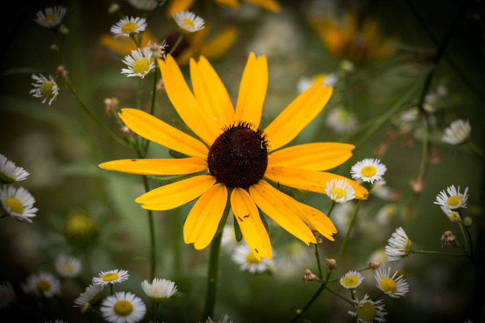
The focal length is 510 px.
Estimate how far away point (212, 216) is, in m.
0.14
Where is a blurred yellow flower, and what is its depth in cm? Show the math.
Location: (354, 39)
Edge pixels: (310, 24), (395, 50)
Size in pixels = √((395 − 310)² + (50 − 24)²) = 89 px
Real size ≈ 4.7 cm
Distance from the camera = focal length × real size / size in pixels = 510 × 4.7 / 89 = 26.9 cm
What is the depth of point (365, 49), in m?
0.26
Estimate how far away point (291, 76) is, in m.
0.31
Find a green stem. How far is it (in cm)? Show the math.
Location: (212, 278)
Edge pixels: (204, 321), (217, 234)
Size in pixels = √((217 − 204)² + (321 − 234)²) = 88 px
Real size ≈ 2.7 cm
Distance from the camera = focal length × real size / size in pixels = 510 × 2.7 / 88 = 15.6 cm
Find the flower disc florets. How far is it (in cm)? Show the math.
Location: (238, 156)
Edge pixels: (225, 184), (251, 129)
Size in pixels = √((251 − 225)² + (184 − 129)²) = 61 px
Real size ≈ 1.7 cm
Distance from the camera = focal length × real size / size in pixels = 510 × 1.7 / 61 = 14.2 cm
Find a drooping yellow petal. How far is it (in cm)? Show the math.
Location: (156, 166)
Edge pixels: (99, 166), (207, 166)
Size in pixels = 207 − 99 = 108 px
Real size ≈ 3.0 cm
Distance from the camera = focal length × real size / size in pixels = 510 × 3.0 / 108 = 14.2 cm
